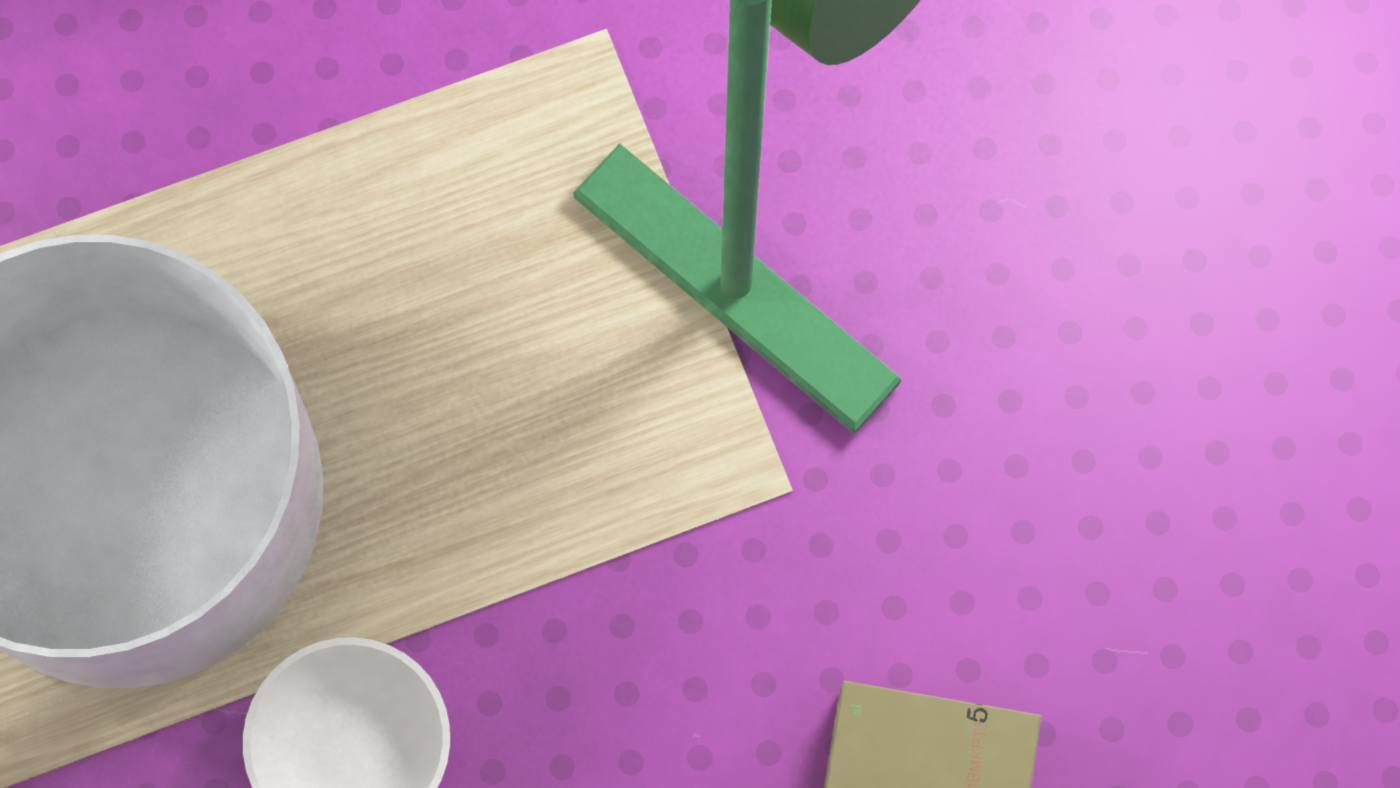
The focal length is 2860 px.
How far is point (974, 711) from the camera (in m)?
1.160
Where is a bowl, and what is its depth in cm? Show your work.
Pixel: (347, 721)
Edge pixels: (248, 712), (446, 712)
Span in the image = 446 - 248 = 198 px
Real span: about 8.0 cm
Distance = focal length * real span / span in the image = 2860 * 8.0 / 198 = 115.6 cm
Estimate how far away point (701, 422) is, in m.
1.218
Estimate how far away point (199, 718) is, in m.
1.187
